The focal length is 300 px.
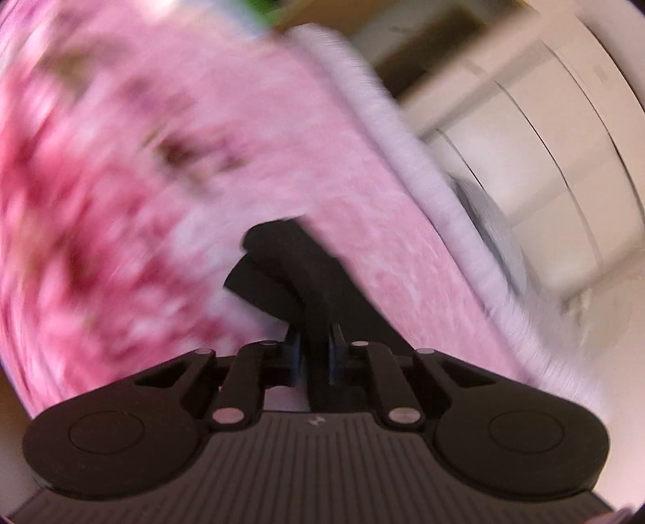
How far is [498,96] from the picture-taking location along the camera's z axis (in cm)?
167.8

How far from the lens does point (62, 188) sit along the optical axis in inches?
5.22

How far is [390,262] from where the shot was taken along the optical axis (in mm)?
450

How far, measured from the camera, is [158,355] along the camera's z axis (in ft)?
0.442

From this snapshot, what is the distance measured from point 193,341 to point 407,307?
32.5 cm

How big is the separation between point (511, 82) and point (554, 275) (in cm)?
146.5

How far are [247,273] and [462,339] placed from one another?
502 mm

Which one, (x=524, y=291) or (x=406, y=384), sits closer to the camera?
(x=406, y=384)

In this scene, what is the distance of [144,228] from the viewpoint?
169 millimetres

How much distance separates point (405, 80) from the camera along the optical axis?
1.871 metres

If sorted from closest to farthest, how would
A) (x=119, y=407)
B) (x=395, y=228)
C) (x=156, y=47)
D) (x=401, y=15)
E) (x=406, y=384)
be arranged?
(x=119, y=407) < (x=406, y=384) < (x=156, y=47) < (x=395, y=228) < (x=401, y=15)

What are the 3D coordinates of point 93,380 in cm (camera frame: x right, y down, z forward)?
(-10.6, 5.8, 10.6)

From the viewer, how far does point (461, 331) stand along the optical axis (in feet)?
1.812

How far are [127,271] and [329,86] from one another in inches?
32.13

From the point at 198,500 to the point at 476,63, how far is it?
2459 mm

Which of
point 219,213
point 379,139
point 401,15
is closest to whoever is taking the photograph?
point 219,213

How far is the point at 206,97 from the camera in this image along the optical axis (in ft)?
1.047

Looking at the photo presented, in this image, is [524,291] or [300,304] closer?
[300,304]

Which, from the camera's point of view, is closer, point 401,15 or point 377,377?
point 377,377

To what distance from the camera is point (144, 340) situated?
13.4cm

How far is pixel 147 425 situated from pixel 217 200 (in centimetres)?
21.2

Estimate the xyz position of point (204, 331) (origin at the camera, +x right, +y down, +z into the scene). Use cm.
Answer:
(-6.6, 4.3, 16.5)

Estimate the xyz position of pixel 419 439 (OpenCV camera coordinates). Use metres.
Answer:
(0.022, 0.038, 0.053)
